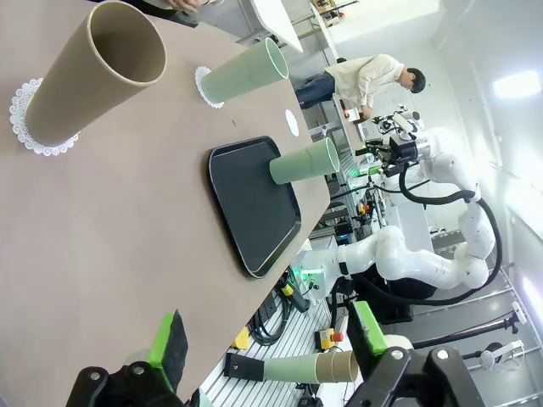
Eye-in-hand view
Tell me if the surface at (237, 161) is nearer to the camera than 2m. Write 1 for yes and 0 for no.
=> 1
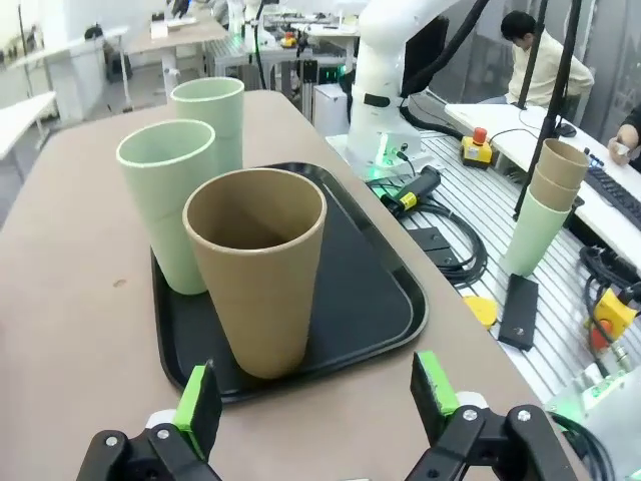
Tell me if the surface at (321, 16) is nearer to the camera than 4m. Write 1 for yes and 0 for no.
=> 1
